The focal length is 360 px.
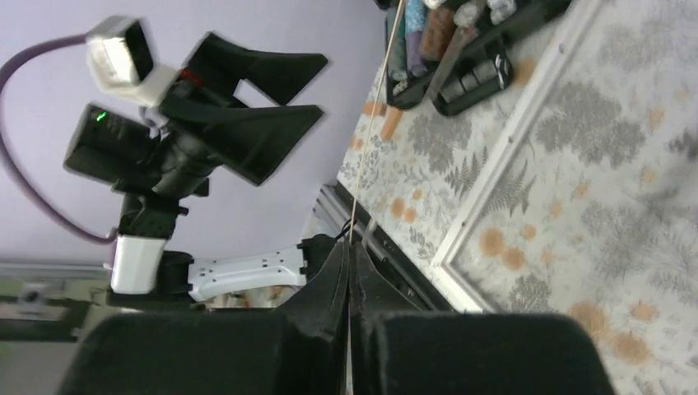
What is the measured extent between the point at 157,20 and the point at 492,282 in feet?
2.359

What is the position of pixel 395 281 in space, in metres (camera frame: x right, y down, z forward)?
(0.077, 0.142, 0.637)

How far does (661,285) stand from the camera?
0.327 meters

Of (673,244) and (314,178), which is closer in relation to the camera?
(673,244)

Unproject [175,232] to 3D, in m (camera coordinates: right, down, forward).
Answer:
(-0.422, 0.074, 0.845)

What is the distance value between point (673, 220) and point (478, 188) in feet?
0.687

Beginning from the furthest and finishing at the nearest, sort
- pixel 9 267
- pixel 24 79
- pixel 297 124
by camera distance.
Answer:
pixel 9 267
pixel 24 79
pixel 297 124

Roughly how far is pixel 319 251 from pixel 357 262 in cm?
52.5

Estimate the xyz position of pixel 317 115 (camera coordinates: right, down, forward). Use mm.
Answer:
(-28, -67, 279)

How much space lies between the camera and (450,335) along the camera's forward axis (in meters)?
0.032

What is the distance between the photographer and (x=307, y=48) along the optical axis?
76.6 cm

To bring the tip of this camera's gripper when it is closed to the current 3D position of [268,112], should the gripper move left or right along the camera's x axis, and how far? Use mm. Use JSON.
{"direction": "left", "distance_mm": 64}

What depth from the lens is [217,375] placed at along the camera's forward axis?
0.030 meters

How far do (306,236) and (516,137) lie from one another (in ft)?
2.142

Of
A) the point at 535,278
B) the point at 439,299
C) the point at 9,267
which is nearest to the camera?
the point at 535,278

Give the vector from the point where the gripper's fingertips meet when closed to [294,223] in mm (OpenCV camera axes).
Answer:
(-157, 41, 817)

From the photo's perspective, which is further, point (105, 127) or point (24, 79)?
point (24, 79)

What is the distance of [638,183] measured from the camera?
0.354m

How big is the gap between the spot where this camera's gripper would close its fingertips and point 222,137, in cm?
18.1

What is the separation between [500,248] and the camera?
0.474 m

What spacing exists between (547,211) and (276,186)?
63.1 cm

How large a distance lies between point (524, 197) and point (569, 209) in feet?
0.190

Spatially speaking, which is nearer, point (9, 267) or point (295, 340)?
point (295, 340)

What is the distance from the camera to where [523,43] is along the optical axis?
49.1 cm

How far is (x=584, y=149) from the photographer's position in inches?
15.86

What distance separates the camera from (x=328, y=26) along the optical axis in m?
0.763

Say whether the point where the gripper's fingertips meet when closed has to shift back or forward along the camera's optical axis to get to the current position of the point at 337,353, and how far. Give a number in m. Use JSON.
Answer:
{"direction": "back", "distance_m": 0.096}
